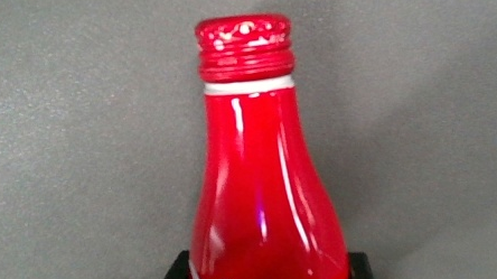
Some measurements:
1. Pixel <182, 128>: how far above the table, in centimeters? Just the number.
0.0
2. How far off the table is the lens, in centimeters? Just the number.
15.4
